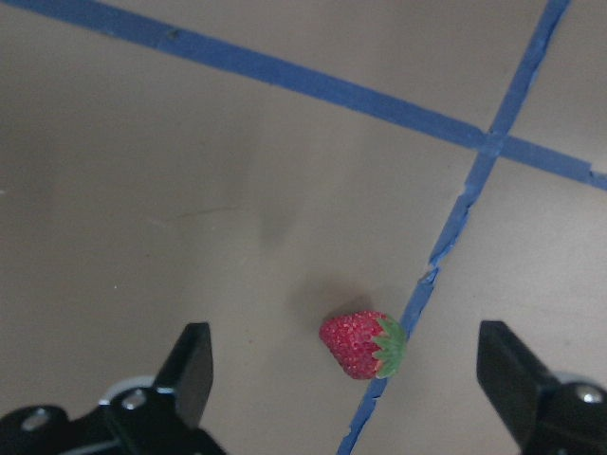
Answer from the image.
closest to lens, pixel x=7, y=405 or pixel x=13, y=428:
pixel x=13, y=428
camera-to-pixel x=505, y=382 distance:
4.8 in
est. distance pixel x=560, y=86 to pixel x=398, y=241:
3.8 in
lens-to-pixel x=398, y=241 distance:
8.1 in
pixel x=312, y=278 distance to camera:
8.1 in
